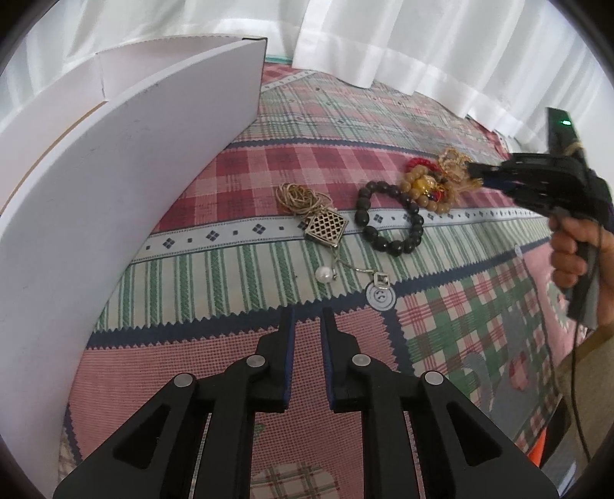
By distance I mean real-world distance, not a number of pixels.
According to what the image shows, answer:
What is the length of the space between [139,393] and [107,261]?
3.22 inches

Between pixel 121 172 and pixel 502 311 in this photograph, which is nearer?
pixel 121 172

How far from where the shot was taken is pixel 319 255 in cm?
16.1

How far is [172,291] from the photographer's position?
0.129m

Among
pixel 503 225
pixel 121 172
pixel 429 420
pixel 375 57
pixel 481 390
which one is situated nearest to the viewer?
pixel 429 420

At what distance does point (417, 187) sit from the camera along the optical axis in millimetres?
211

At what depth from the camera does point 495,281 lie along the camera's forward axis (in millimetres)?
186

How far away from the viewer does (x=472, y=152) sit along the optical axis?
32.5cm

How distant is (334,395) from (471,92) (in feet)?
2.059

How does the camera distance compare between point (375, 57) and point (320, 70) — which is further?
point (320, 70)

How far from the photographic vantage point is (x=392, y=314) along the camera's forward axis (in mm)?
150

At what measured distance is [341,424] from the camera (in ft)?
0.361

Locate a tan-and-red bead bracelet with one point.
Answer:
[420,186]

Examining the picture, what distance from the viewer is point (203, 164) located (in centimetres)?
17.5

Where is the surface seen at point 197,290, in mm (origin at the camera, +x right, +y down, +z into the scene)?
(-66, 23, 133)

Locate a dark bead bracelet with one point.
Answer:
[390,217]

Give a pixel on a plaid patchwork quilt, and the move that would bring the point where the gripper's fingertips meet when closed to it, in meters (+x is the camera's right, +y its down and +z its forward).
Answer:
(269, 169), offset (-0.031, -0.107, 0.061)

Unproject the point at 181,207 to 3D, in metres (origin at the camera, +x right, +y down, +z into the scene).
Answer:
(-0.094, -0.035, 0.158)

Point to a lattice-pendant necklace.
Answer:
[324, 228]

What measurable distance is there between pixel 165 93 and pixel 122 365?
162mm

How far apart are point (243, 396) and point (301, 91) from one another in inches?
14.05
